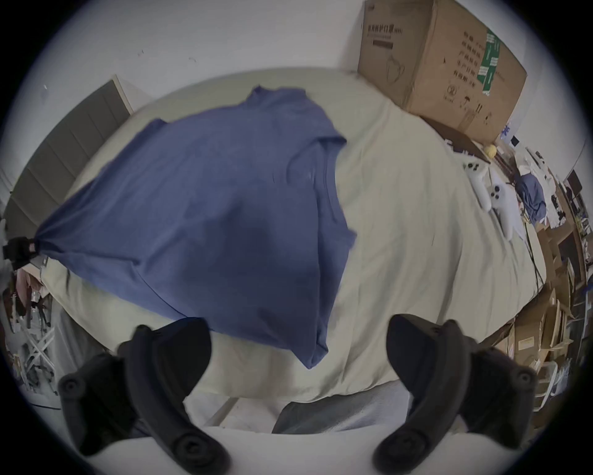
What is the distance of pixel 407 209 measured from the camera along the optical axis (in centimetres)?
20.5

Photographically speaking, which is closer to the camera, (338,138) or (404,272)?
(404,272)

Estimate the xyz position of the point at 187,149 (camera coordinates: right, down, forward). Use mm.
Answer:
(-207, -168, 264)

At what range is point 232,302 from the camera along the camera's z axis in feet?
0.516

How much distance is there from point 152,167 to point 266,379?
0.388 m

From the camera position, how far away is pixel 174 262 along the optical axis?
173 millimetres

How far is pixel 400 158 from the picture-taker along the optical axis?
25.4 cm

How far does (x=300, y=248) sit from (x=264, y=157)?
5.94 inches

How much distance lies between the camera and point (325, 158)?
23.7cm

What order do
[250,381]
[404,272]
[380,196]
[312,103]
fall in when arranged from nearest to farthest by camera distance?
[250,381] → [404,272] → [380,196] → [312,103]

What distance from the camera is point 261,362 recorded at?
0.136 meters

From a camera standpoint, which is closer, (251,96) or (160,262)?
(160,262)

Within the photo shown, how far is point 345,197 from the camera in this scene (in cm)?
21.1

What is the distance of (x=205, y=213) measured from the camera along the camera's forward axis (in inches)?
7.89

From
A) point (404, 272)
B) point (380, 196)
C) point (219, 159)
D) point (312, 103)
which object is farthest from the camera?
point (312, 103)

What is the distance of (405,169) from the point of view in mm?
241

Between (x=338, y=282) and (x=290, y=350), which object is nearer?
(x=290, y=350)

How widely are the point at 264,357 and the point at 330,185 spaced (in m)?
0.206

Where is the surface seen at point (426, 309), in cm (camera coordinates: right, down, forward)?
(14.2, 7.8, 14.7)

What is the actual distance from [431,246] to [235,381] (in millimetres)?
269

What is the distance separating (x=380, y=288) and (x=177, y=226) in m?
0.245

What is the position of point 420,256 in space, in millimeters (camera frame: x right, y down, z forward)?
(147, 22, 174)

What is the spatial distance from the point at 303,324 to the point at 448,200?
0.960 ft
